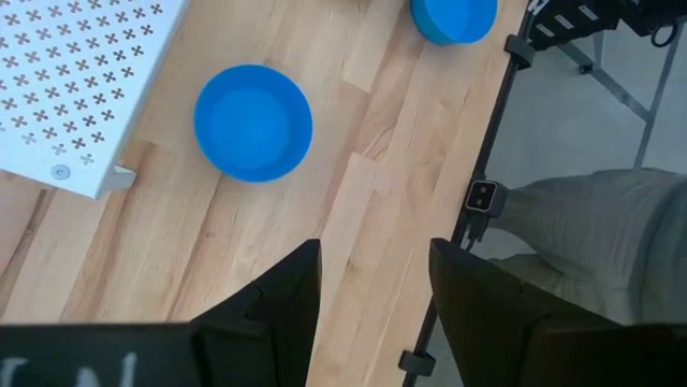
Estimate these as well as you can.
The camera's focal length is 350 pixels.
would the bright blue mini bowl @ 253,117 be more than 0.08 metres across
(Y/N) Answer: Y.
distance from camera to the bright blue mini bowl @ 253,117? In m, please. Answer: Approximately 0.395 metres.
